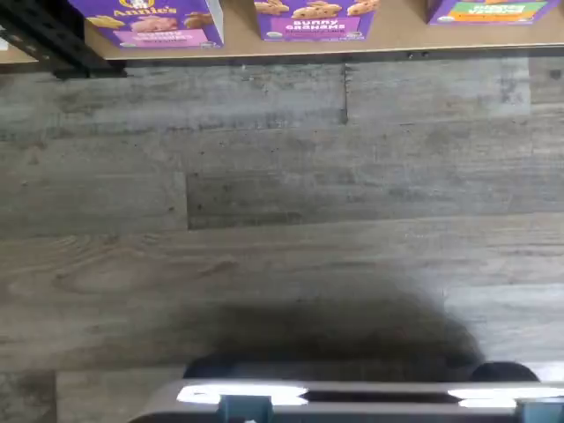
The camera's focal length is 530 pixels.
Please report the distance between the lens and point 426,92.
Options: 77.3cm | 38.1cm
77.3cm
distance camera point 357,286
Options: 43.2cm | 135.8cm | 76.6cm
76.6cm
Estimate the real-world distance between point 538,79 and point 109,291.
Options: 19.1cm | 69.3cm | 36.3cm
69.3cm
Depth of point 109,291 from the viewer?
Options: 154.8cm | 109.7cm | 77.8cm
77.8cm
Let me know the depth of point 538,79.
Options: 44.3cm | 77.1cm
77.1cm
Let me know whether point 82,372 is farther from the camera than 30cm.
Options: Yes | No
Yes
